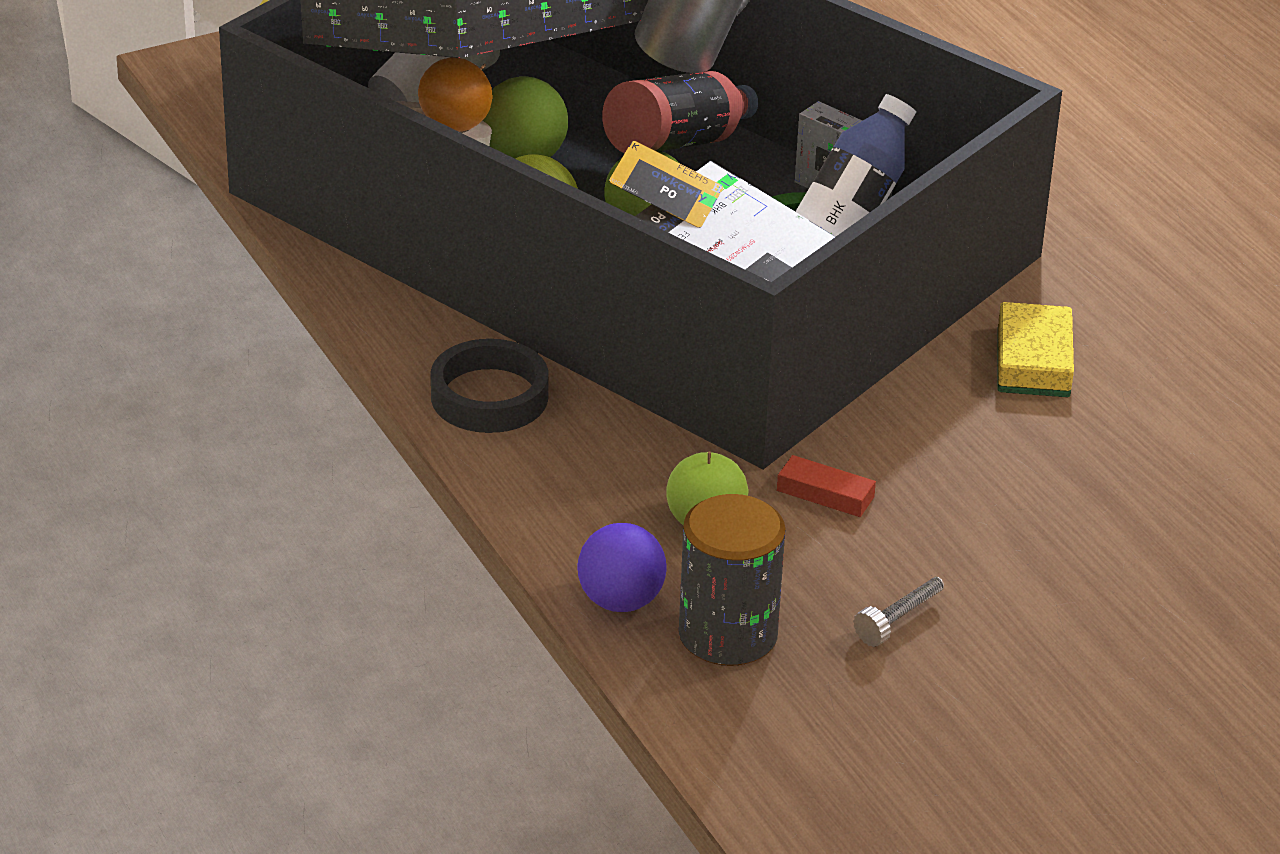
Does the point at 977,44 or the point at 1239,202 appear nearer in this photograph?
the point at 1239,202

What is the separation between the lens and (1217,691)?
232.3 cm

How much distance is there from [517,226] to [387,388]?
17.1 cm

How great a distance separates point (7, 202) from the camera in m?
4.08

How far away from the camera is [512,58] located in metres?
3.00

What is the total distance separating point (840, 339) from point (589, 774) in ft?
2.91

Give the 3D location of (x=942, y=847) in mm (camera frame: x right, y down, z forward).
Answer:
(210, 292, 2188)

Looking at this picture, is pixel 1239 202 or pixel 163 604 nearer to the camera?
pixel 1239 202

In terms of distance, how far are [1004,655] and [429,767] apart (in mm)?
1064

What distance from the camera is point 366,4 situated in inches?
104.03

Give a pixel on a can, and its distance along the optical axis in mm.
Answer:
(731, 579), 2274 mm

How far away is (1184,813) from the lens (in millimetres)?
2221

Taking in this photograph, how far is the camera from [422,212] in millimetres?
2644

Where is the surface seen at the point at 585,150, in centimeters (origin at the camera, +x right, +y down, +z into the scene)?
(-5.0, -25.2, 287.5)

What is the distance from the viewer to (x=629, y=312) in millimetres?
2532

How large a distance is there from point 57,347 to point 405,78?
1.15 meters

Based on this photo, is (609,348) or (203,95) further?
(203,95)

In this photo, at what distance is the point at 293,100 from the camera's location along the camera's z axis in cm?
268.6

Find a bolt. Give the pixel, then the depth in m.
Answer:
(880, 621), 2.337 m
